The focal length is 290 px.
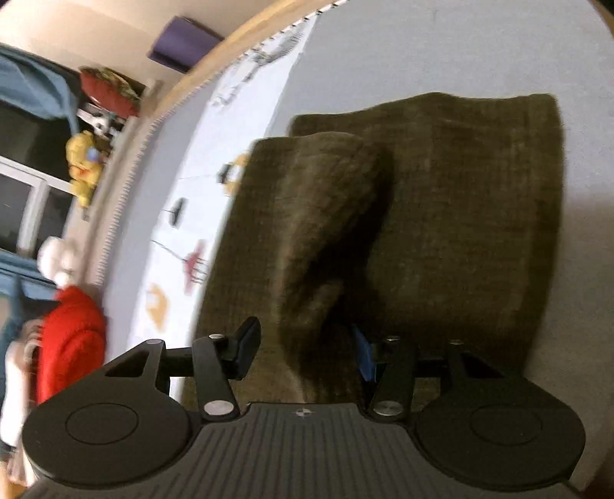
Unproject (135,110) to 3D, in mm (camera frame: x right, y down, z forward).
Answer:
(-780, -673, 1037)

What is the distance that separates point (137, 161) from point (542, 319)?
4.674 feet

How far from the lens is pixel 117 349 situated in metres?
0.590

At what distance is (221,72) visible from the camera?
0.582 meters

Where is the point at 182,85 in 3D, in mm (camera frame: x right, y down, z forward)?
(-399, -560, 757)

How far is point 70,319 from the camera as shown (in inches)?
26.85

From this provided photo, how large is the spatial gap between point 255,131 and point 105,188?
3.658 feet

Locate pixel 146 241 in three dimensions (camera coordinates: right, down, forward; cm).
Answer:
(-35.5, -3.3, 57.6)

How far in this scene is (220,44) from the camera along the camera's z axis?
0.566 m

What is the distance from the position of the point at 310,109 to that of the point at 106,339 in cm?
87.8

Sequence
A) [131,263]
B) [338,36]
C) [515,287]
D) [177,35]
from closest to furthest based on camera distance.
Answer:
1. [515,287]
2. [338,36]
3. [131,263]
4. [177,35]

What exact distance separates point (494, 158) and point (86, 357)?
3.332 feet

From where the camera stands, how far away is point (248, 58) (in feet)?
1.570

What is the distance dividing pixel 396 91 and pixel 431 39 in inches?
2.90

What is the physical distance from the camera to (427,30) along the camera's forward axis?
0.189 meters

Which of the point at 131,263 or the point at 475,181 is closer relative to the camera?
the point at 475,181

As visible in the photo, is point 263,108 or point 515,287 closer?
point 515,287

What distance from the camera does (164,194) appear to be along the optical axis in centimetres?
56.7

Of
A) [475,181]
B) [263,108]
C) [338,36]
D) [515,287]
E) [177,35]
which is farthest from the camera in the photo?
[177,35]

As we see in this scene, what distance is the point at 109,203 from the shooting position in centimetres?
108.0

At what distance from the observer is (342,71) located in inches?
10.08

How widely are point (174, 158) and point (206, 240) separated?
0.380 meters

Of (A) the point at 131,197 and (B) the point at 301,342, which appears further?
(A) the point at 131,197
